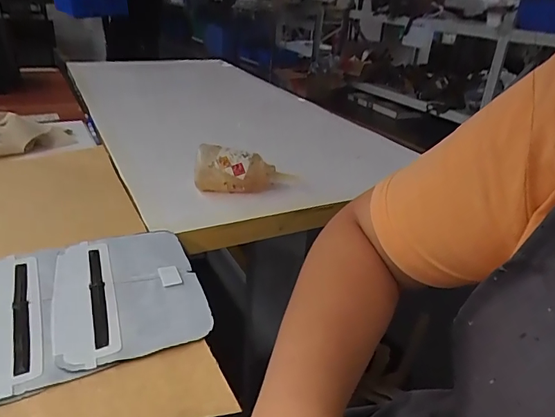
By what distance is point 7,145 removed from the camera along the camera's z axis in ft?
2.338

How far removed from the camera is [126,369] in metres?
0.344

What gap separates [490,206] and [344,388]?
13.8 cm

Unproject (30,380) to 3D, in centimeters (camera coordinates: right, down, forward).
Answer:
(-18.4, 12.8, 32.7)

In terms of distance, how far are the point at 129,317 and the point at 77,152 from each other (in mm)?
443

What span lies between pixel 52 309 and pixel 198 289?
131mm

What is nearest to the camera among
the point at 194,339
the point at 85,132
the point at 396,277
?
the point at 396,277

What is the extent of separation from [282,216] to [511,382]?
40.5cm

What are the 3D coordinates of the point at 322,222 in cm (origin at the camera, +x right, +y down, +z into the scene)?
(6.3, 1.9, 61.9)

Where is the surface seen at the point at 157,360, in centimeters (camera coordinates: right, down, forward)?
(-9.7, 12.3, 35.4)

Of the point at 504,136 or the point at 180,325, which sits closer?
the point at 504,136

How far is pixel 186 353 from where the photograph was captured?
36.2 centimetres

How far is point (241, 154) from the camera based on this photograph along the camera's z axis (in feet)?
1.960

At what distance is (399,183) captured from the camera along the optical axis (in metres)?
0.312

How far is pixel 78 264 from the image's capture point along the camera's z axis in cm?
45.4

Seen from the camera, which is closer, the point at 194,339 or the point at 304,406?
the point at 304,406

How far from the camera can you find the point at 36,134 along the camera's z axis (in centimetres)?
74.2

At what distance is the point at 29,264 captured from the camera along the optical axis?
45.6 centimetres

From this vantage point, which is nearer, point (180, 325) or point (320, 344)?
point (320, 344)

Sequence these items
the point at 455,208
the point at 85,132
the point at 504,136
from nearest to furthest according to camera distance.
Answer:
1. the point at 504,136
2. the point at 455,208
3. the point at 85,132

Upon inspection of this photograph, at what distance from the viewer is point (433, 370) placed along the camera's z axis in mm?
476

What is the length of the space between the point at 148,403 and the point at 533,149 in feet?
0.982

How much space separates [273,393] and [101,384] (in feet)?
0.510
